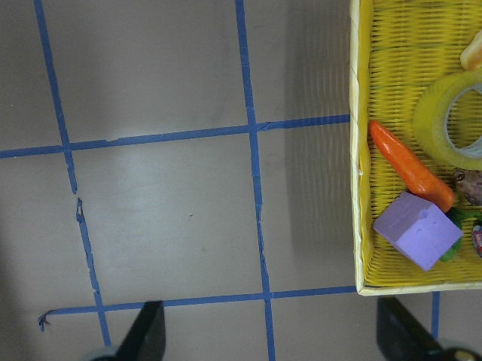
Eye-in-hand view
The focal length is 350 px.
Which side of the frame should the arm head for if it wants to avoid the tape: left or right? Left.
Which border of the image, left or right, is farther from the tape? Left.
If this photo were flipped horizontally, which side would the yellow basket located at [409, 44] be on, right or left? Left.
